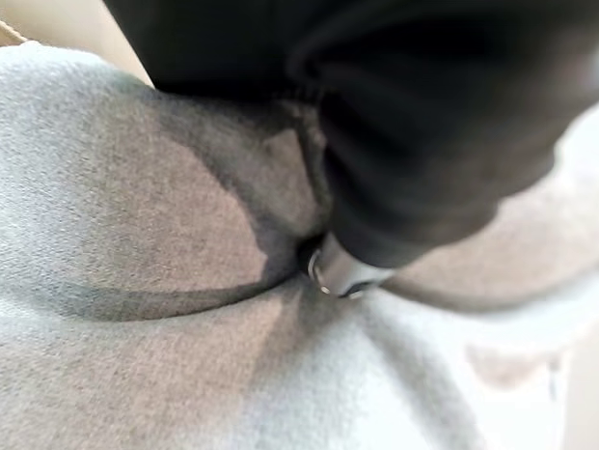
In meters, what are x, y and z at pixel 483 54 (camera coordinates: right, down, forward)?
(0.022, -0.020, 0.036)

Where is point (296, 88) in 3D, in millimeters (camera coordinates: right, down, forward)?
(-1, -32, 72)

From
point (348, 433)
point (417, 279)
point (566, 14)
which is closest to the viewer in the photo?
point (566, 14)

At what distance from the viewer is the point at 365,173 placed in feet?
0.180

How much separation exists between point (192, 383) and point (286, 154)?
66 mm

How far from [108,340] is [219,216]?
44mm

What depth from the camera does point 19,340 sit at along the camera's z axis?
76 mm

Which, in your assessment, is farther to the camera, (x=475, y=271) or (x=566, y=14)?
(x=475, y=271)

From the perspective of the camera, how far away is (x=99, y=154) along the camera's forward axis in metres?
0.082

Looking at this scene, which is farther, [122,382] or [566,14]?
[122,382]

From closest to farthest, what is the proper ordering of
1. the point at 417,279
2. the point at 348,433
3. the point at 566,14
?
the point at 566,14 → the point at 348,433 → the point at 417,279

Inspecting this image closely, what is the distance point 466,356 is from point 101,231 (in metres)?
0.110

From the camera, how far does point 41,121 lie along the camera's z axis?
0.259ft

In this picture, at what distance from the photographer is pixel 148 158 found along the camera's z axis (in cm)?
8.3

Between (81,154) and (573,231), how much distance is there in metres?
0.150

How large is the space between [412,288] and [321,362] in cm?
3.7

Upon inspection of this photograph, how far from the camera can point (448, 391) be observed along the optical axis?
79 mm

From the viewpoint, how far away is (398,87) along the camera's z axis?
0.043 metres

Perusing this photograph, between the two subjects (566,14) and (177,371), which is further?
(177,371)

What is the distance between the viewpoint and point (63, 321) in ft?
0.264

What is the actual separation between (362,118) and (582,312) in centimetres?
11.1

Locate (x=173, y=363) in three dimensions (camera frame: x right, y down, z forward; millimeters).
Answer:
(-34, 37, 79)

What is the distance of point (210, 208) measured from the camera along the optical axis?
0.086m
